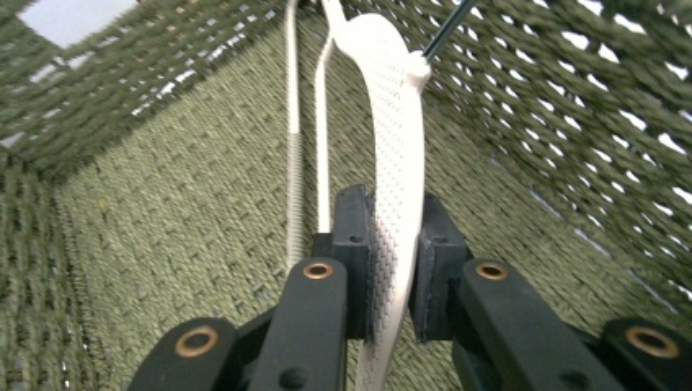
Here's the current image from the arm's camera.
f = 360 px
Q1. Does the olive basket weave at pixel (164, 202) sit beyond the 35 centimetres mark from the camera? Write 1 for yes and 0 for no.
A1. 0

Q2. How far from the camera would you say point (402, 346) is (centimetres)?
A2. Around 17.0 centimetres.

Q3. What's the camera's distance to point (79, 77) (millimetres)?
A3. 237 millimetres.

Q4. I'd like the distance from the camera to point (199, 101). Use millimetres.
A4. About 271 millimetres.

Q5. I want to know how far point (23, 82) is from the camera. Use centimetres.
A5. 22.3 centimetres.

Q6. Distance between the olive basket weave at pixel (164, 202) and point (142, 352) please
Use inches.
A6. About 3.7 inches.

